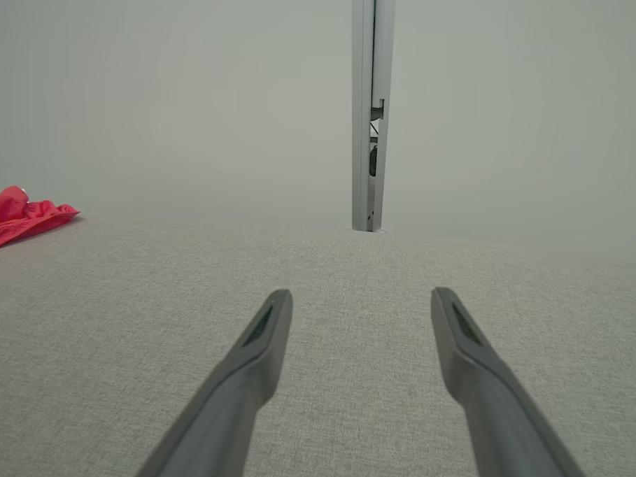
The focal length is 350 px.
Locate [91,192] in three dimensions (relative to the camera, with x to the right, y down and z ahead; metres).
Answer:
(-0.435, -0.088, 0.703)

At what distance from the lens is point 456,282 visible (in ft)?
1.037

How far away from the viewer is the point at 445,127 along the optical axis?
51.2cm

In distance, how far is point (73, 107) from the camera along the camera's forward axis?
0.633 meters

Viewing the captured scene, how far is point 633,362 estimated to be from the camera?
0.227 metres

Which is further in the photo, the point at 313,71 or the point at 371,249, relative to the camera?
the point at 313,71

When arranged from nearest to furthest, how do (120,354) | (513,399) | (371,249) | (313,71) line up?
(513,399)
(120,354)
(371,249)
(313,71)

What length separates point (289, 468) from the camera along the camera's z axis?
7.15 inches

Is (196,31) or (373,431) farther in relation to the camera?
(196,31)

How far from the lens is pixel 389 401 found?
211mm

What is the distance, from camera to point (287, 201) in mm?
615

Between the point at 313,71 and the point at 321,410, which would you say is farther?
the point at 313,71

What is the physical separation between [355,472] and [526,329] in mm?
175

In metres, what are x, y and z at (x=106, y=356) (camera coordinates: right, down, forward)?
(-0.144, 0.081, 0.248)

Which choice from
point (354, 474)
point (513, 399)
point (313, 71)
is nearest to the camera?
point (513, 399)

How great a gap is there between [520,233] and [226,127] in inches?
20.62

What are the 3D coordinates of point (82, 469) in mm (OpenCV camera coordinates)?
(-122, 120, 185)

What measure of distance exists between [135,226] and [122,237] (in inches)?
1.27

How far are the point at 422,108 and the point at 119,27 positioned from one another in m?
0.487

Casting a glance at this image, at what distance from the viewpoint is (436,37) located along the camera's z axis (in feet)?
1.533

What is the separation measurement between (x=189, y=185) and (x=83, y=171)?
0.704ft

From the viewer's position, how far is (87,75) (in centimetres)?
60.3

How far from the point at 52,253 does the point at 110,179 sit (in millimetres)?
344
